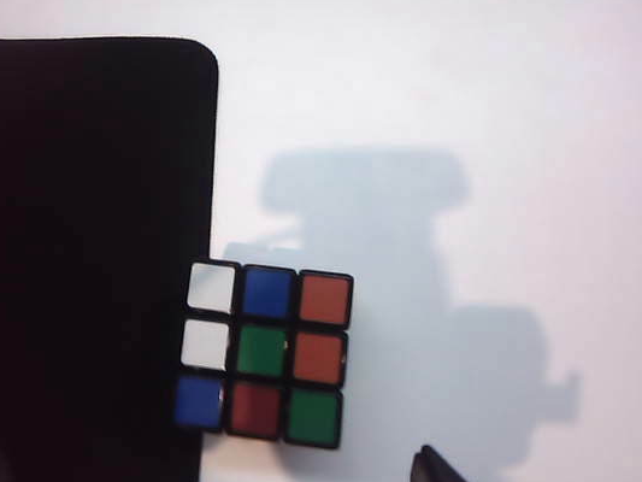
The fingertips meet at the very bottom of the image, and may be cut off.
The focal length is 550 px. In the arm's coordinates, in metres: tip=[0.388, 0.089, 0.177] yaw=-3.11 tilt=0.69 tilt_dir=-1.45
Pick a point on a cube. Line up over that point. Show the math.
Cube: pixel (264, 352)
Where the gripper would land: (257, 402)
Error right in the image ~ 0.003 m
Error up in the image ~ 0.016 m
Image right, in the arm's axes = (cos(yaw), sin(yaw)) = (cos(-3.11), sin(-3.11)) = (-1.000, -0.032)
Image up, in the arm's axes = (-sin(yaw), cos(yaw)) = (0.032, -1.000)
Move = error right * image right + error up * image up = 0.003 * (-1.000, -0.032) + 0.016 * (0.032, -1.000) = (-0.002, -0.016) m
New position = tip + move = (0.388, 0.089) + (-0.002, -0.016) = (0.386, 0.073) m
Length of the move = sqrt((-0.002)**2 + (-0.016)**2) = 0.016 m
Lined up already (within 0.02 m)? 0.016 < 0.02, so yes
